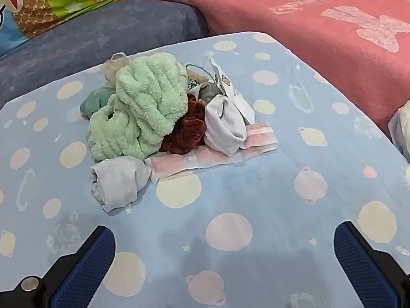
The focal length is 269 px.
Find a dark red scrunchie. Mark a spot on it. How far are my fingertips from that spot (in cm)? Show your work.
Where the fingertips would meet: at (221, 216), depth ≈ 13.1 cm
Dark red scrunchie: at (184, 131), depth ≈ 31.1 cm
Forward = object depth − fingertip depth = 31.1 − 13.1 = 18.0 cm
Right of the fingertips ≈ -4.4 cm
Down from the fingertips ≈ -5.2 cm
Straight-line distance = √(forward² + right² + down²) = √(18.0² + (-4.4)² + (-5.2)²) = 19.2 cm
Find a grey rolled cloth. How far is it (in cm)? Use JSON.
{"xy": [119, 181], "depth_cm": 27.2}
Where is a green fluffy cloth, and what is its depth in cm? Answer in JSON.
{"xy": [139, 112], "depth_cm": 28.1}
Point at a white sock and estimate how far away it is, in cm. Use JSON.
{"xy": [223, 125], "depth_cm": 31.0}
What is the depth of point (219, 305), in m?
0.22
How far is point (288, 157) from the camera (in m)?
0.33
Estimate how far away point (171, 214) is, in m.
0.29
